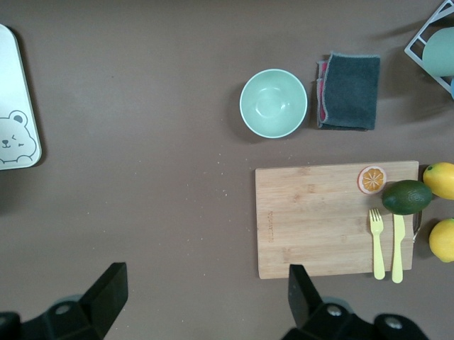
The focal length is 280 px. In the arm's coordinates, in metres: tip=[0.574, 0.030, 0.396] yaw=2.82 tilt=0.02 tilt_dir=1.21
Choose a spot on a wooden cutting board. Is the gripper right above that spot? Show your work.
Wooden cutting board: pixel (313, 208)
Going straight down, the gripper lands at: (221, 173)
Offset right in the image ≈ 0.185 m
Offset up in the image ≈ -0.073 m
Image right, in the arm's axes = (cos(yaw), sin(yaw)) = (cos(2.82), sin(2.82)) = (-0.949, 0.316)
Image up, in the arm's axes = (-sin(yaw), cos(yaw)) = (-0.316, -0.949)
Move = offset right · image right + offset up · image up = 0.185 · (-0.949, 0.316) + (-0.073) · (-0.316, -0.949) = (-0.152, 0.128) m
Target = tip + move = (0.574, 0.030) + (-0.152, 0.128) = (0.422, 0.158) m
Distance to move = √((-0.152)² + 0.128²) = 0.199 m
Lined up (within 0.02 m)? 0.199 ≥ 0.02, so no
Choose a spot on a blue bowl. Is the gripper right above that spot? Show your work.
Blue bowl: pixel (273, 99)
Going straight down, the gripper lands at: (221, 173)
Offset right in the image ≈ 0.101 m
Offset up in the image ≈ 0.143 m
Image right, in the arm's axes = (cos(yaw), sin(yaw)) = (cos(2.82), sin(2.82)) = (-0.949, 0.316)
Image up, in the arm's axes = (-sin(yaw), cos(yaw)) = (-0.316, -0.949)
Move = offset right · image right + offset up · image up = 0.101 · (-0.949, 0.316) + 0.143 · (-0.316, -0.949) = (-0.141, -0.104) m
Target = tip + move = (0.574, 0.030) + (-0.141, -0.104) = (0.433, -0.074) m
Distance to move = √((-0.141)² + (-0.104)²) = 0.175 m
Lined up (within 0.02 m)? 0.175 ≥ 0.02, so no
